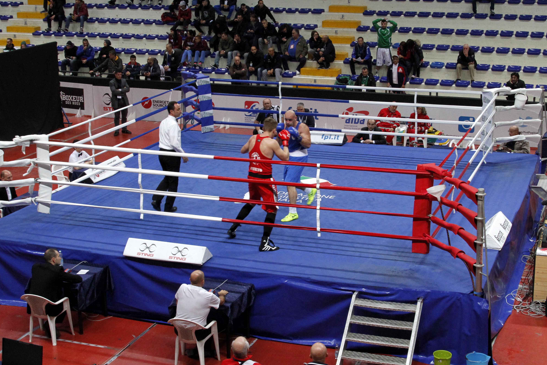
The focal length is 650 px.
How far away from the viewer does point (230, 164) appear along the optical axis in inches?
386

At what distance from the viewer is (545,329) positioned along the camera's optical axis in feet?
21.6

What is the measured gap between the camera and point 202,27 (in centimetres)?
1806

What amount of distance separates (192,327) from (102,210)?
2799 millimetres

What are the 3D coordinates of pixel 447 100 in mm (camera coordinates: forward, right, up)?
(13433, 3632, 1708)

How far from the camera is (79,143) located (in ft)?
28.1

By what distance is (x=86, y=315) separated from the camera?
278 inches

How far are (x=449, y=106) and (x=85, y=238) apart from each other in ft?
21.9

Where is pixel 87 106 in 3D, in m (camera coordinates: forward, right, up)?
(16.51, -4.73, 1.93)

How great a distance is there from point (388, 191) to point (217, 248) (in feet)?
6.48

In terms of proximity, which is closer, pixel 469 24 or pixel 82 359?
pixel 82 359

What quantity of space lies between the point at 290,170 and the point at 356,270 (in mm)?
2059

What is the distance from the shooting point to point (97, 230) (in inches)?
294

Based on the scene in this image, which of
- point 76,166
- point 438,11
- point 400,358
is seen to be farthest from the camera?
point 438,11

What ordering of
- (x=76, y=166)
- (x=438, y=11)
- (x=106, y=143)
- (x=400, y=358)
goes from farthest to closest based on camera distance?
(x=438, y=11) > (x=106, y=143) > (x=76, y=166) > (x=400, y=358)

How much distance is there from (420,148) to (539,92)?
1944 millimetres

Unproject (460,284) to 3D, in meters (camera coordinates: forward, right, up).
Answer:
(5.97, 1.73, -0.94)

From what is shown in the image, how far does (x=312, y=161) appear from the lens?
31.7 feet

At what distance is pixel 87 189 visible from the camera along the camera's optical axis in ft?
29.0

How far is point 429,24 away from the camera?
16447 mm

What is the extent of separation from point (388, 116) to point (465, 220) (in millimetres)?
3924

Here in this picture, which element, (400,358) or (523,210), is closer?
(400,358)
